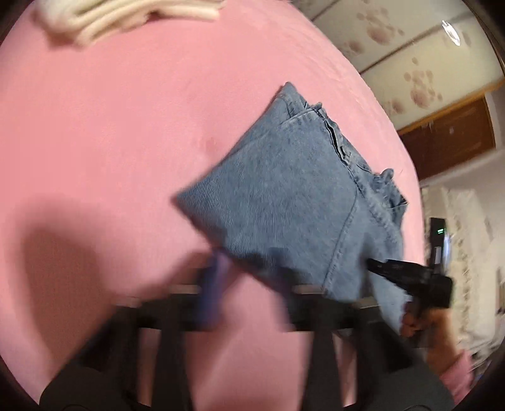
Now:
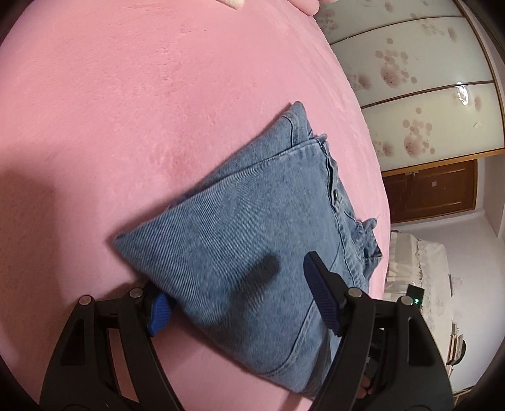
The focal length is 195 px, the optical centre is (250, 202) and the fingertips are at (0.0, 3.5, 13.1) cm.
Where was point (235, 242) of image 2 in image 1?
[260, 189]
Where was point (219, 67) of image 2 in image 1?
[216, 77]
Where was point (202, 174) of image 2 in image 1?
[228, 149]
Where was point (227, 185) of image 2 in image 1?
[248, 150]
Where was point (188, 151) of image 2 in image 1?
[214, 136]
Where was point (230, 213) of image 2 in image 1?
[253, 169]
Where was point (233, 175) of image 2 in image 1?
[250, 144]
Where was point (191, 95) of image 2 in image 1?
[205, 99]
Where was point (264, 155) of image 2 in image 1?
[270, 127]
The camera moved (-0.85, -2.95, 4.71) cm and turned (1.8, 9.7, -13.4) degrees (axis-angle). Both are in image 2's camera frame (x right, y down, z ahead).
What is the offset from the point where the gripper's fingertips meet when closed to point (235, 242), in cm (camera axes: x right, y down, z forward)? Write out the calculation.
In image 1: (260, 189)
Lens distortion: small
Without the rotation = (260, 189) rotated by (-1.8, -9.7, 13.4) degrees = (229, 194)
Parallax in y = 194 − 242 = -48 px
Pixels from centre = 194 − 202 = -8 px
Depth = (focal length × move down − pixels from centre × move ahead) / parallax = (195 × (-2.95) − (-8) × 4.71) / (-48) = (-575.25 − (-37.68)) / (-48) = -537.57 / (-48) = 11.2 cm
Right of the camera = (x − centre x) × depth / focal length = (235 − 250) × 11.2 / 195 = -0.9 cm
Down from the camera = (y − centre y) × depth / focal length = (242 − 202) × 11.2 / 195 = 2.3 cm
From the fingertips = (right, down, depth) − fingertips = (-0.9, 2.3, 11.2) − (0.0, 3.5, 13.1) = (-0.9, -1.2, -1.9) cm
Would the fingertips close on that exact spot? maybe
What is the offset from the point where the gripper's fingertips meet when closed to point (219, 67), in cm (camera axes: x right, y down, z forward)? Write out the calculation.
In image 1: (216, 77)
Lens distortion: too large to triangulate
Depth ≈ 14.1 cm
Right of the camera ≈ -2.8 cm
Down from the camera ≈ -12.0 cm
From the fingertips = (right, down, depth) − fingertips = (-2.8, -12.0, 14.1) − (0.0, 3.5, 13.1) = (-2.8, -15.5, 1.0) cm
Would the fingertips close on that exact spot? no
